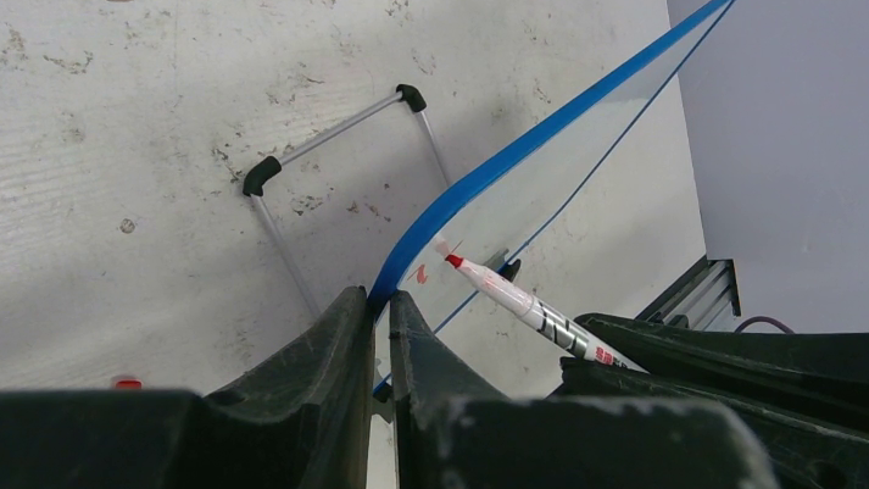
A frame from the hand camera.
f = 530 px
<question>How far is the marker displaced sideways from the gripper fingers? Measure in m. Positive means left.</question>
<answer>-0.049</answer>
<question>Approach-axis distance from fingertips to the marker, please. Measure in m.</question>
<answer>0.015</answer>
